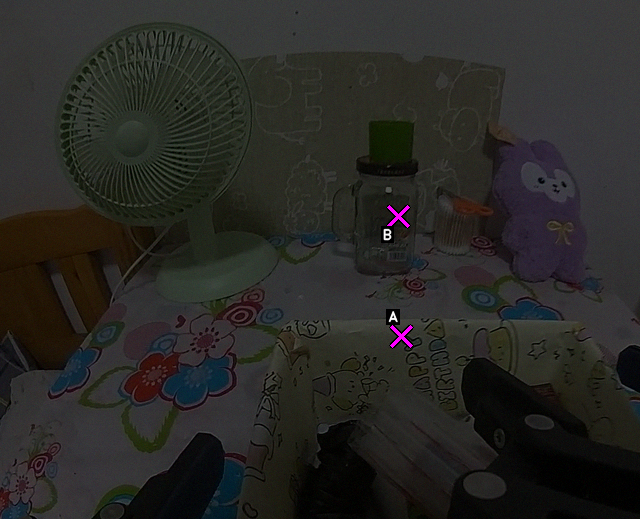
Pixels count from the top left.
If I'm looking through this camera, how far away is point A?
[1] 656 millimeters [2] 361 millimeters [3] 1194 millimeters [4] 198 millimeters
4
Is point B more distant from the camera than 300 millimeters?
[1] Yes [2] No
1
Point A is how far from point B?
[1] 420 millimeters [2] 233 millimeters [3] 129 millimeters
2
